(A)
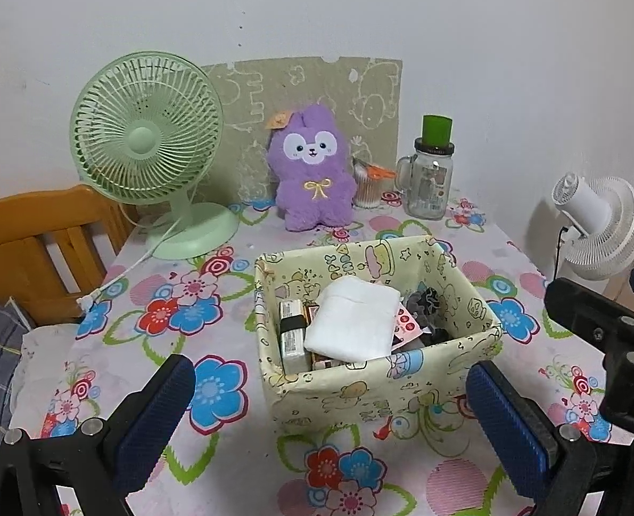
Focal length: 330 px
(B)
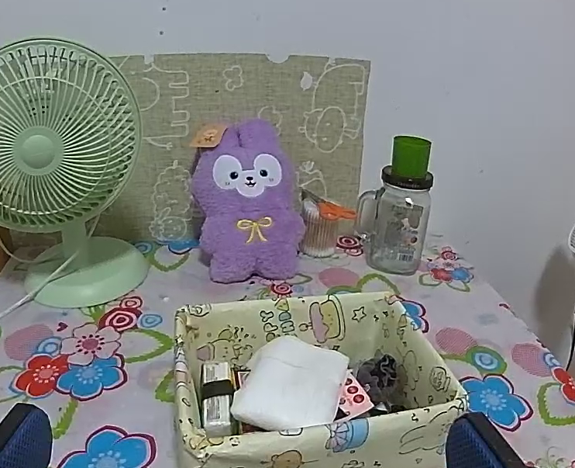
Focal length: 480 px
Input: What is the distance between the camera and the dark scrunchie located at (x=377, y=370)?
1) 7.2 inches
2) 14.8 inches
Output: 2) 14.8 inches
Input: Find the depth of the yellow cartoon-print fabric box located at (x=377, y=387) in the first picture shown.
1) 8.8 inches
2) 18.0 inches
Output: 1) 8.8 inches
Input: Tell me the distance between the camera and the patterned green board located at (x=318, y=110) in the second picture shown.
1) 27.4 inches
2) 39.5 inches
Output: 1) 27.4 inches
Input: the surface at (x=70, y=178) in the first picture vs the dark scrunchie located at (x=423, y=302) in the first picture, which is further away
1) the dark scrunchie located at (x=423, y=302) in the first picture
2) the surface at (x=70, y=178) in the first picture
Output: 2) the surface at (x=70, y=178) in the first picture
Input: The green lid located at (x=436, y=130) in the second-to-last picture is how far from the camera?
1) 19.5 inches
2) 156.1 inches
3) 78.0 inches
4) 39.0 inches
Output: 1) 19.5 inches
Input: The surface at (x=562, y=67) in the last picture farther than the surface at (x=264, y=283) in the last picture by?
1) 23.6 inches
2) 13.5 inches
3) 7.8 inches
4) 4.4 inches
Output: 4) 4.4 inches
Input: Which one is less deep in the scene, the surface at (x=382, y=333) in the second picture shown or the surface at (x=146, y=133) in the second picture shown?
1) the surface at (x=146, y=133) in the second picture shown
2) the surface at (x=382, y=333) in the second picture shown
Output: 2) the surface at (x=382, y=333) in the second picture shown
